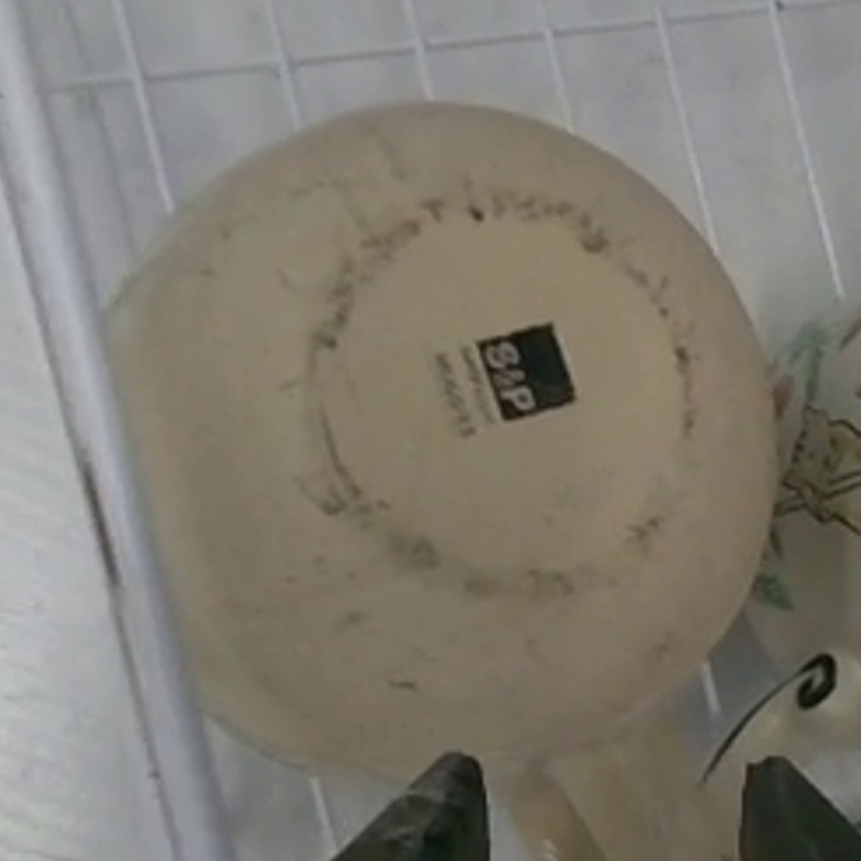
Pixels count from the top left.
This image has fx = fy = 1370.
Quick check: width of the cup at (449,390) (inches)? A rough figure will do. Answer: 3 in
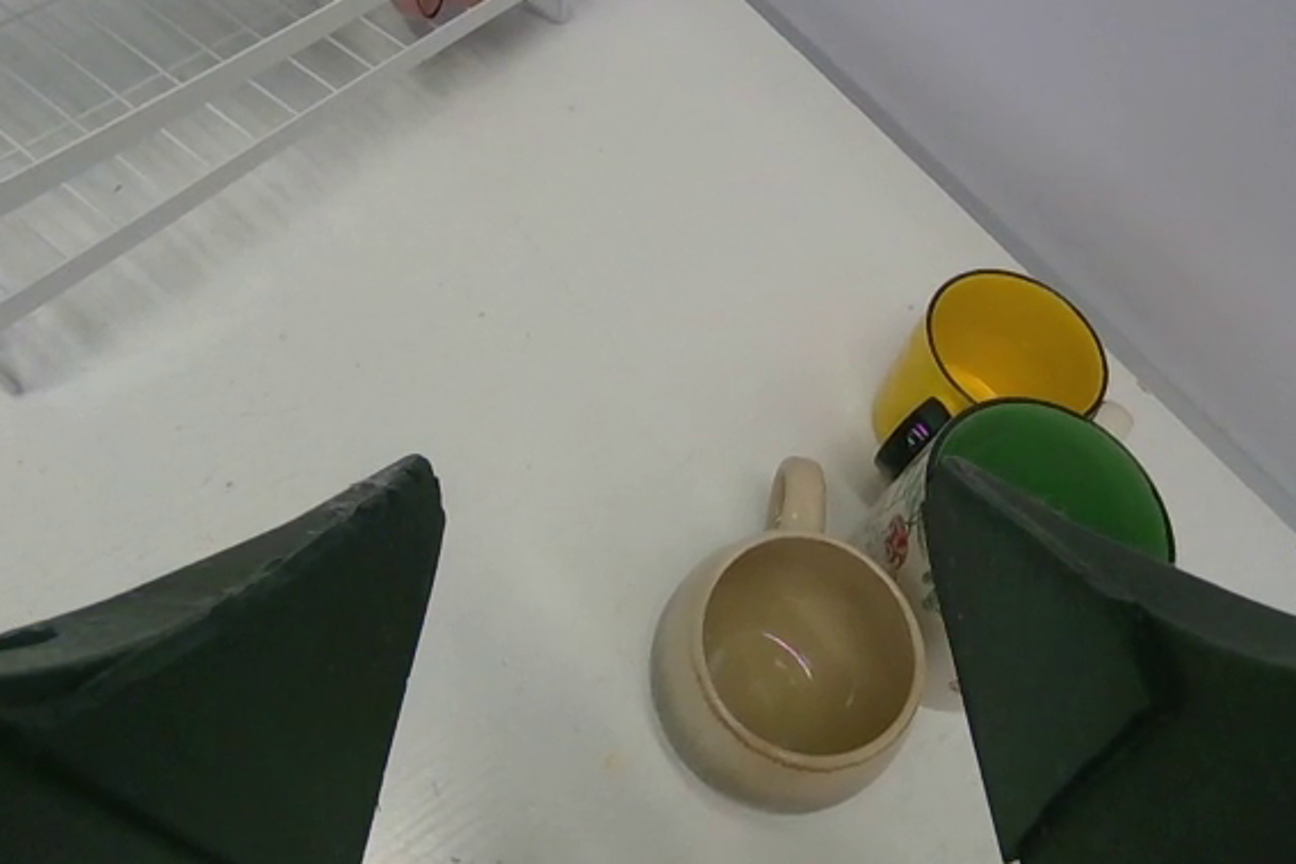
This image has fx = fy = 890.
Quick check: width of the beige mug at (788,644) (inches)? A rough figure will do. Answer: 4 in
